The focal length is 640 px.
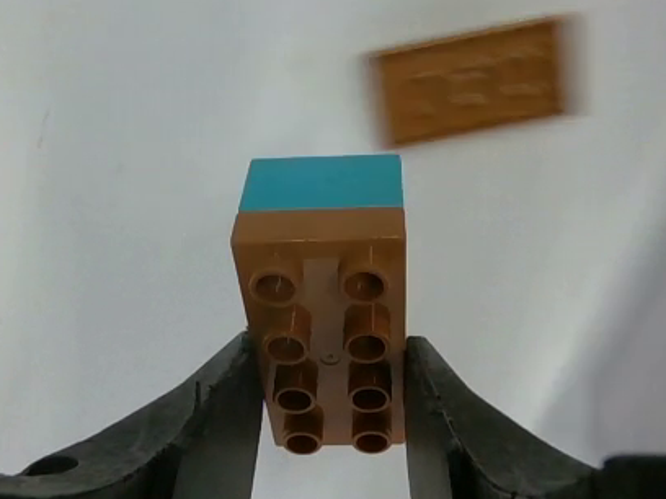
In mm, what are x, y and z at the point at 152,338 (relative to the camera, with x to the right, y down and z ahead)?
(-67, 33, 241)

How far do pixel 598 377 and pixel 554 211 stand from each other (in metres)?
0.075

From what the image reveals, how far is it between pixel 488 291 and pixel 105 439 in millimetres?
165

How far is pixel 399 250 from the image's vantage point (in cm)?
11.4

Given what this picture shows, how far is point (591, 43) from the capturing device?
188 mm

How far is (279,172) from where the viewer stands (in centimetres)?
13.2

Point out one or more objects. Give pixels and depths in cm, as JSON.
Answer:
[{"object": "orange-brown brick", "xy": [319, 346], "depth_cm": 13.0}, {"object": "teal brick", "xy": [324, 181], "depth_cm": 12.8}]

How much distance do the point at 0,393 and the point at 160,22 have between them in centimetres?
16.1

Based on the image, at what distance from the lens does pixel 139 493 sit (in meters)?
0.065

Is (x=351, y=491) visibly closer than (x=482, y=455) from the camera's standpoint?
No

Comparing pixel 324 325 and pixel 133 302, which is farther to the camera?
pixel 133 302

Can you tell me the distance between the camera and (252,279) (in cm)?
11.7

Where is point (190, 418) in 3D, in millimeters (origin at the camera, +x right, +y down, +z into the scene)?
(-21, 25, 93)

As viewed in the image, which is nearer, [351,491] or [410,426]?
[410,426]

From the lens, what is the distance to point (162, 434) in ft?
0.286

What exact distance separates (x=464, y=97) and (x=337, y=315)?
9.5 centimetres

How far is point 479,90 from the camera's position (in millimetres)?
188

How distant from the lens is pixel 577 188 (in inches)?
8.21
